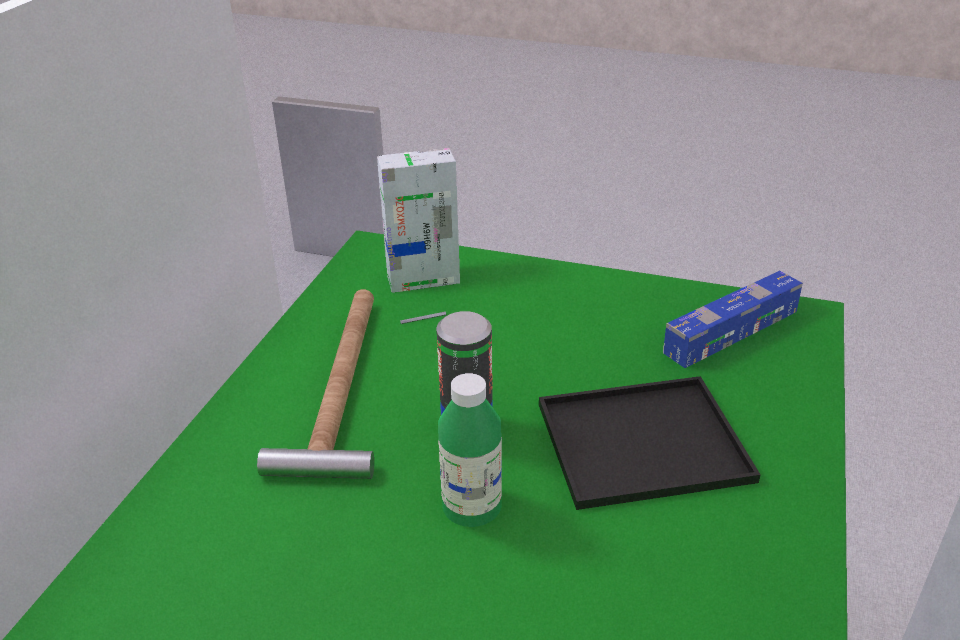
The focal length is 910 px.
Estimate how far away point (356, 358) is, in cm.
102.9
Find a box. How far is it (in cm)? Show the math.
Location: (420, 218)
Edges: (415, 152), (427, 287)
Size in the image = √((427 − 415)² + (287 − 152)²) = 136 px
Real size ≈ 17.7 cm
Distance from the camera = focal length × real size ÷ size in the image = 910 × 17.7 ÷ 136 = 118.4 cm
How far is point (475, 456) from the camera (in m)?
0.791
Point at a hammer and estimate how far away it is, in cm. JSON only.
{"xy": [329, 415], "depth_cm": 93.5}
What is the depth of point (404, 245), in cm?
113.1
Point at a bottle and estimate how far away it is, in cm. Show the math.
Location: (470, 454)
Edges: (439, 450), (500, 449)
Size in the image = √((500 − 439)² + (450 − 449)²) = 61 px
Real size ≈ 5.4 cm
Distance from the camera = focal length × real size ÷ size in the image = 910 × 5.4 ÷ 61 = 80.6 cm
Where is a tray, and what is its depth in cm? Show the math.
Location: (644, 442)
Edges: (556, 453), (731, 428)
Size in the image = √((731 − 556)² + (453 − 428)²) = 177 px
Real size ≈ 18.7 cm
Distance from the camera = focal length × real size ÷ size in the image = 910 × 18.7 ÷ 177 = 96.1 cm
